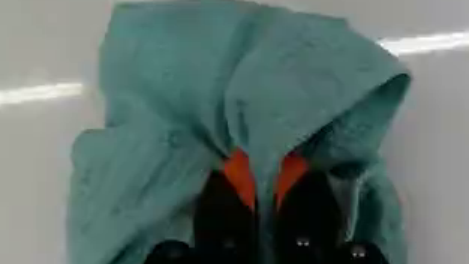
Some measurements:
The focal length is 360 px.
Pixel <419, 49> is 0.0cm above the table.
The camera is 21.9cm above the table.
